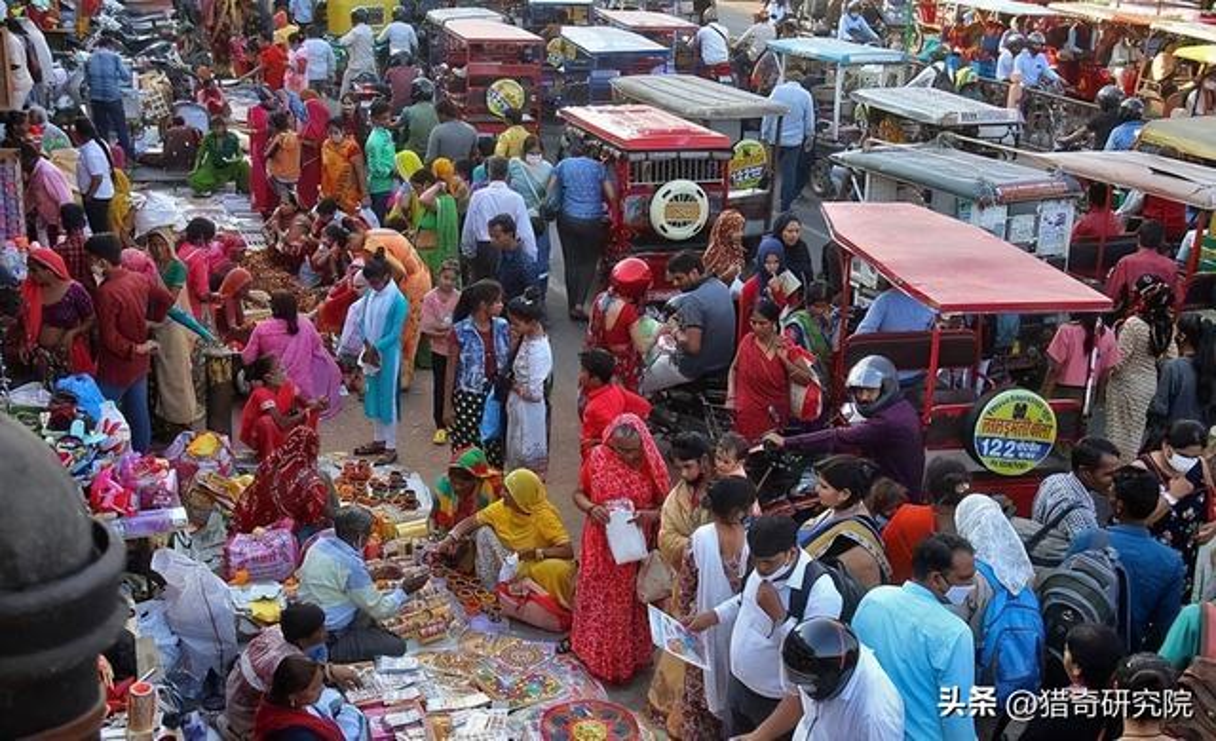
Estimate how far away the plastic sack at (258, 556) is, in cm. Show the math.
Endpoints: (224, 553), (300, 553)
True size ≈ 37.3 cm
Size in pixels = 300 − 224 = 76 px
Focal length ≈ 1470 px
Distance from the camera = focal length × true size / size in pixels = 1470 × 37.3 / 76 = 721.5 cm
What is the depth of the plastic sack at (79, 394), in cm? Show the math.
Endpoints: (56, 380), (101, 415)
True size ≈ 31.1 cm
Size in pixels = √((101 − 56)² + (415 − 380)²) = 57 px
Distance from the camera = focal length × true size / size in pixels = 1470 × 31.1 / 57 = 802.1 cm
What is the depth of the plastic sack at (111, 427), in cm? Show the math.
Endpoints: (112, 400), (111, 453)
True size ≈ 27.6 cm
Size in pixels = √((112 − 111)² + (453 − 400)²) = 53 px
Distance from the camera = focal length × true size / size in pixels = 1470 × 27.6 / 53 = 765.5 cm
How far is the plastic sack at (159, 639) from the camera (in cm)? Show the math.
Endpoints: (144, 602), (171, 670)
True size ≈ 32.9 cm
Size in pixels = √((171 − 144)² + (670 − 602)²) = 73 px
Distance from the camera = focal length × true size / size in pixels = 1470 × 32.9 / 73 = 662.5 cm
